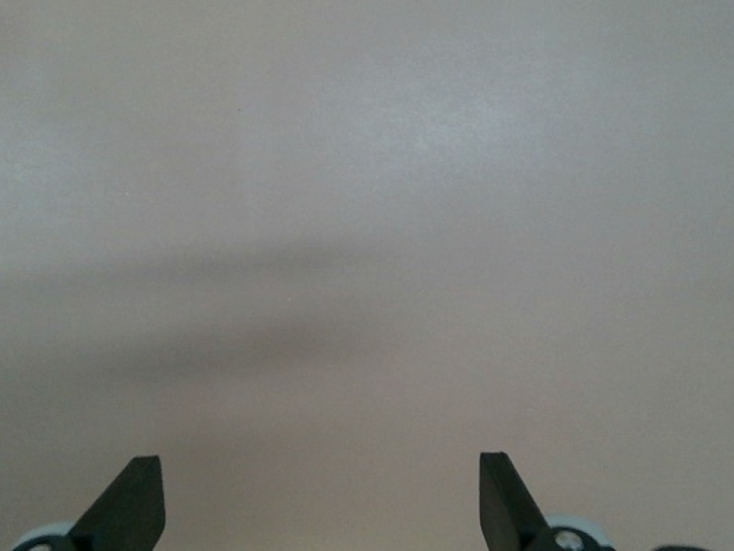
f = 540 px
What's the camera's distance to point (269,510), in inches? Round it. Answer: The depth is 26in.
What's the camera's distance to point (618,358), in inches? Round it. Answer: The depth is 25in.
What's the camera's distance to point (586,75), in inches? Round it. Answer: The depth is 23in.
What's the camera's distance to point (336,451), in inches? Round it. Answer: The depth is 26in.
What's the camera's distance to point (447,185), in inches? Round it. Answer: The depth is 24in.
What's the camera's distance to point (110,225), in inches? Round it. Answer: The depth is 24in.
